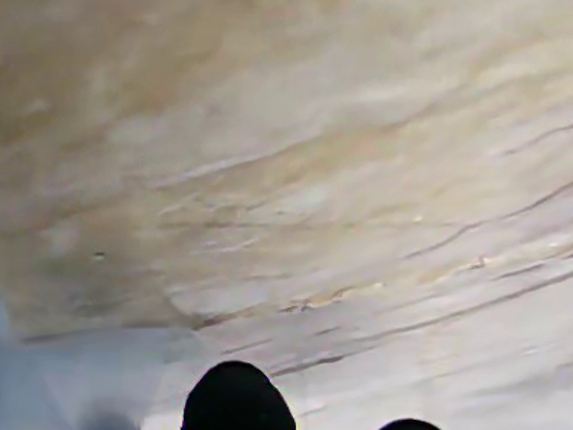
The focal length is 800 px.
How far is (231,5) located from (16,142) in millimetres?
23

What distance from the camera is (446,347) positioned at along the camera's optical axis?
16.3 cm

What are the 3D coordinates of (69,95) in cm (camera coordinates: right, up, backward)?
(-1.8, 1.0, -6.9)

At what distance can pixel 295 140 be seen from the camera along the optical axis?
8.3cm

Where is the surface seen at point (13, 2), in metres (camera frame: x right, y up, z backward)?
(-0.019, 0.015, -0.058)

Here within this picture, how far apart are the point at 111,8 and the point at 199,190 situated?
0.100 feet

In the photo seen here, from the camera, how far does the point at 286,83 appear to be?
74 millimetres

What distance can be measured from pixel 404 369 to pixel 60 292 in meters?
0.091

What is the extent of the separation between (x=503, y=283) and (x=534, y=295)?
1.1cm

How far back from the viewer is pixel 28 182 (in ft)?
0.261

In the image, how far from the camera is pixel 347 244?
0.359 feet

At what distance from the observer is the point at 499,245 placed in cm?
11.9

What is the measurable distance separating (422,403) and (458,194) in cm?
11.8

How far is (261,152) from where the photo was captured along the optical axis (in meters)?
0.084

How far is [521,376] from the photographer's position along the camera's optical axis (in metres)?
0.195

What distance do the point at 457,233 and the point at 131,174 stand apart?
4.8cm

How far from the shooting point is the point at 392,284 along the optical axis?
12.6 centimetres

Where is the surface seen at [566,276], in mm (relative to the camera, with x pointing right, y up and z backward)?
(40, -10, -135)
